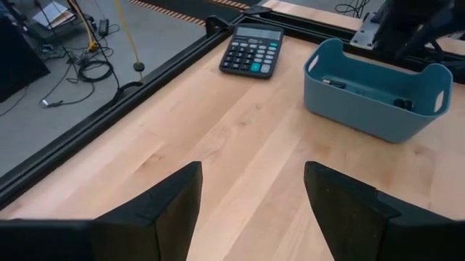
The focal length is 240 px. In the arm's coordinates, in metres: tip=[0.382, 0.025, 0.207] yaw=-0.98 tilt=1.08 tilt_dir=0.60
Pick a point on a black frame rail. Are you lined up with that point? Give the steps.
Black frame rail: at (109, 115)
Going straight down, the gripper lands: below the picture
Gap right in the picture ≈ -0.243 m
Gap up in the picture ≈ 0.247 m
Picture right, in the arm's axes = (cos(yaw), sin(yaw)) = (cos(-0.98), sin(-0.98)) = (0.557, -0.830)
Picture up, in the arm's axes = (-sin(yaw), cos(yaw)) = (0.830, 0.557)
Move = gap right · picture right + gap up · picture up = -0.243 · (0.557, -0.830) + 0.247 · (0.830, 0.557) = (0.070, 0.339) m
Target = tip + move = (0.382, 0.025) + (0.070, 0.339) = (0.452, 0.364) m
Length of the move = √(0.070² + 0.339²) = 0.346 m
Lined up (within 0.02 m)? 0.346 ≥ 0.02, so no
